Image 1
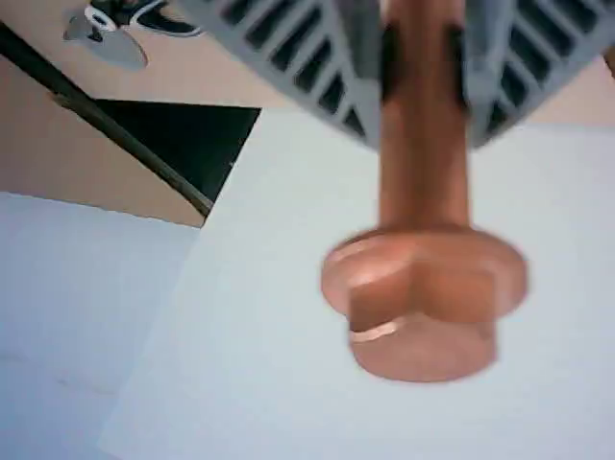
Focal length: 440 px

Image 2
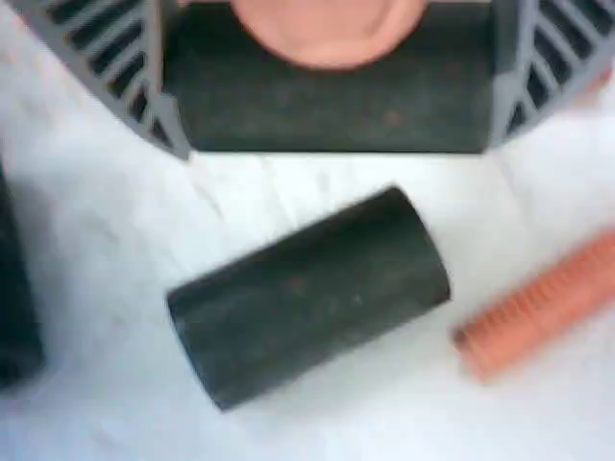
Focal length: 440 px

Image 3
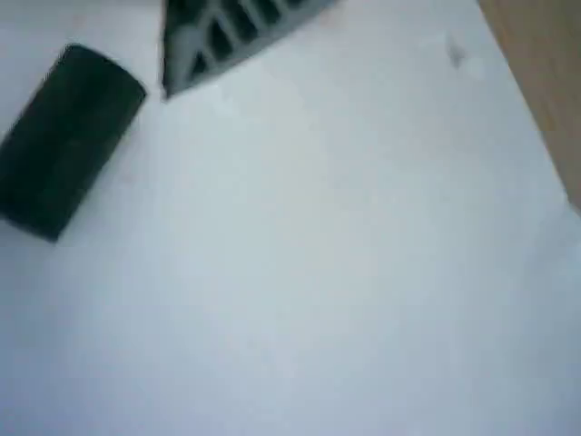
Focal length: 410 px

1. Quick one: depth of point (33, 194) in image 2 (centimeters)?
13.4 cm
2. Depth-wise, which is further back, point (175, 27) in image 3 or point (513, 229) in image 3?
Point (513, 229) in image 3
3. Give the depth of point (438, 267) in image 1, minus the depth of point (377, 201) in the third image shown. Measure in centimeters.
-12.1 cm
